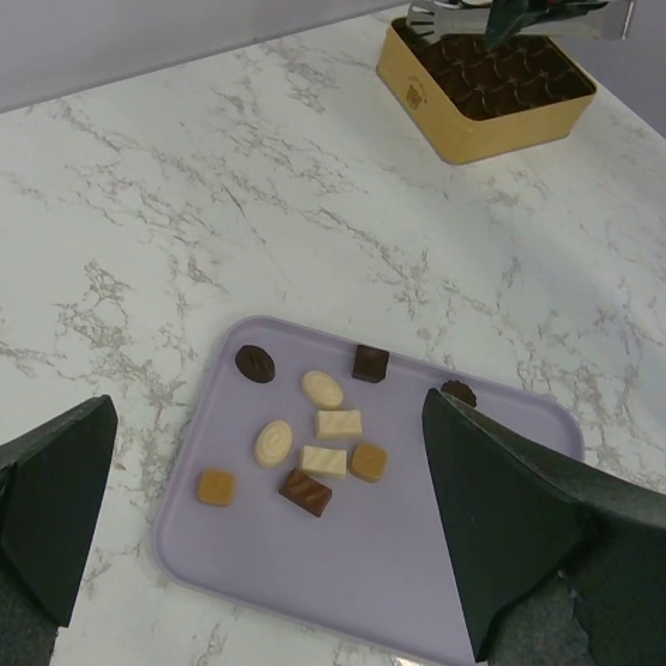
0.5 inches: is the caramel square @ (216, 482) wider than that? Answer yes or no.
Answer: Yes.
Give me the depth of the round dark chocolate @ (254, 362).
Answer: Around 17.7 inches.
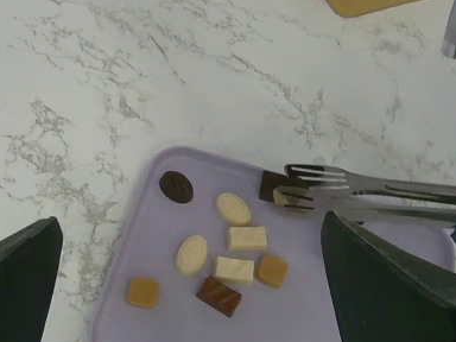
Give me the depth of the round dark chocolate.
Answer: Around 17.6 inches.
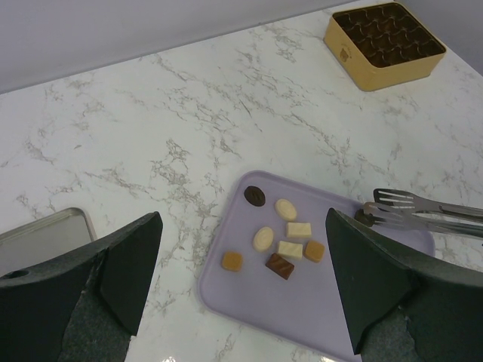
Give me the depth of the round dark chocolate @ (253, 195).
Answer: Around 17.8 inches.
